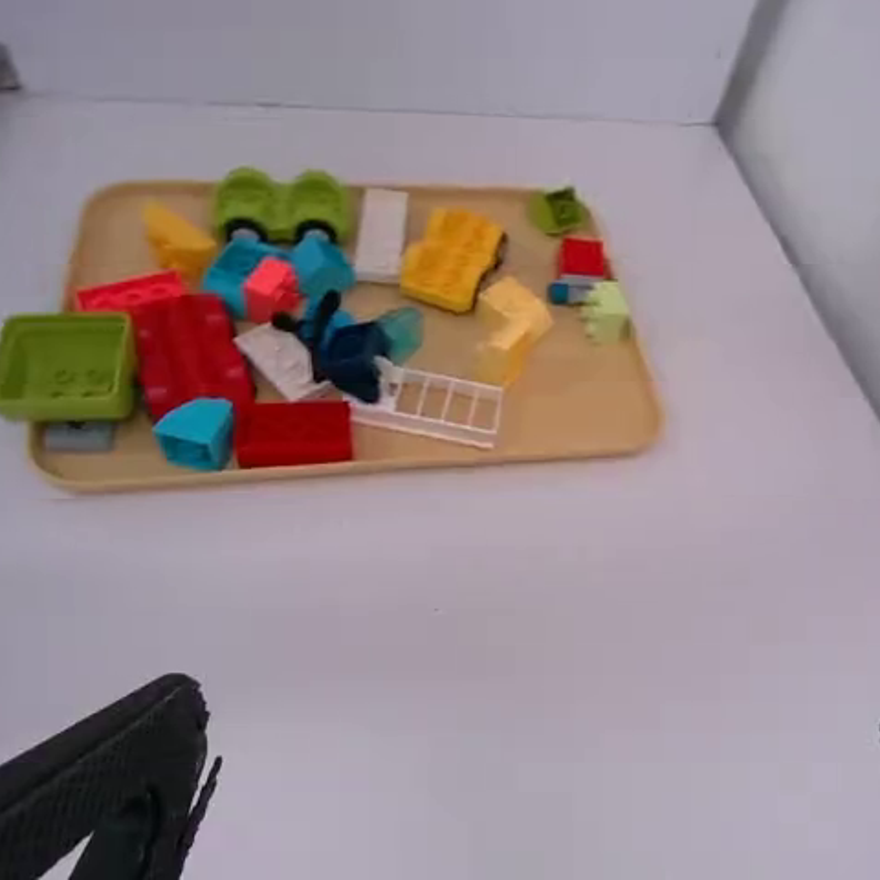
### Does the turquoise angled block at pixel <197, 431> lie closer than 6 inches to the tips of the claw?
No

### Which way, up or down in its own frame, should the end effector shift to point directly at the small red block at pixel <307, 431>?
Down

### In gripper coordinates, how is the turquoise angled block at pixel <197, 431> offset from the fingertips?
Left: 7.5 inches; down: 3.5 inches; forward: 11.1 inches

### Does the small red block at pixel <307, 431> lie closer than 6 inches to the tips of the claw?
No

